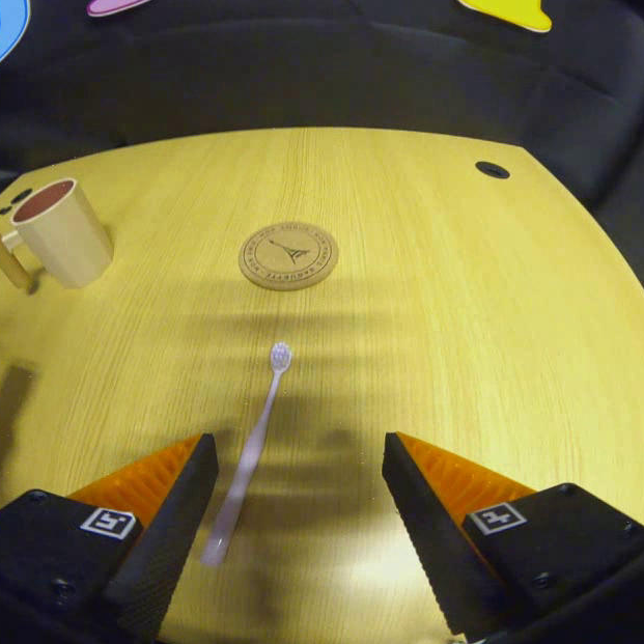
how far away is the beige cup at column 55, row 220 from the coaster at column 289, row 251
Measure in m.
0.217
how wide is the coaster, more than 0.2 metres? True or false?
false
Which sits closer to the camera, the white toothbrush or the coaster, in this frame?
white toothbrush
